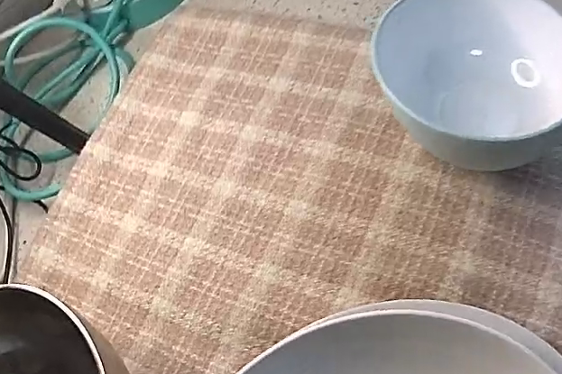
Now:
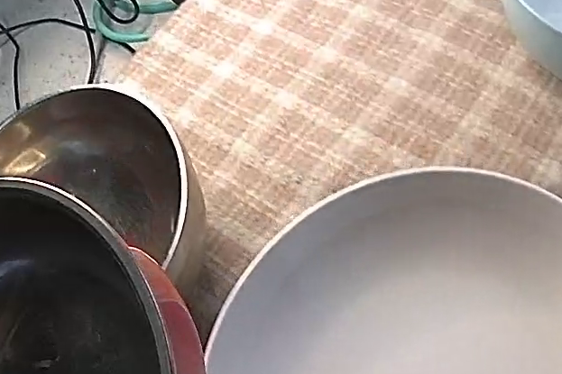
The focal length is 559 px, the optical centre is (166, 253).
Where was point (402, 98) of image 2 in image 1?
[305, 221]
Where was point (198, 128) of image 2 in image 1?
[116, 289]
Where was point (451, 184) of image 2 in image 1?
[365, 325]
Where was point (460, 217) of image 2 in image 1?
[373, 354]
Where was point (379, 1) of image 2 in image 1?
[267, 116]
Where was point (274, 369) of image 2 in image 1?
out of view
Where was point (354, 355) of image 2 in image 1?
out of view
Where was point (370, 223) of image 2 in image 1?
out of view
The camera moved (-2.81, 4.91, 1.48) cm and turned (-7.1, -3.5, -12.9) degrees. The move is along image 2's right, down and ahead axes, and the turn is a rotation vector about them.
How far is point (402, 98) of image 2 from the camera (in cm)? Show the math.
In image 1: (305, 221)
Lens distortion: too large to triangulate
Depth by eye ≈ 27.1 cm
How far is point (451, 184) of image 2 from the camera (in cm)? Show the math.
In image 1: (365, 325)
Lens distortion: too large to triangulate
Depth by eye ≈ 19.6 cm
